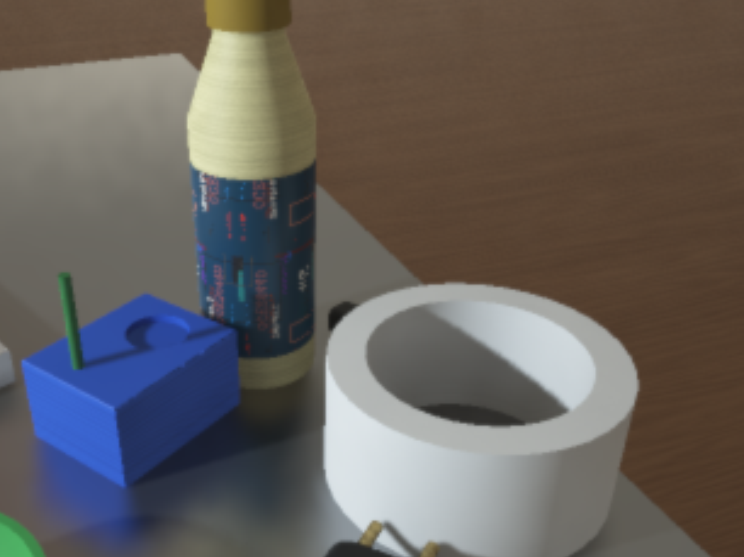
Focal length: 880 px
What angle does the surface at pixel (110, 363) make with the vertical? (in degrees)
Around 90°.
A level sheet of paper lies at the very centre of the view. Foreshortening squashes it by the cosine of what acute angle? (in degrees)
Around 62°.
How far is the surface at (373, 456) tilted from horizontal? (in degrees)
Around 90°.
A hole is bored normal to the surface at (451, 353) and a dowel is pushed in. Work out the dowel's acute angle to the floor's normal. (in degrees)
Around 90°.
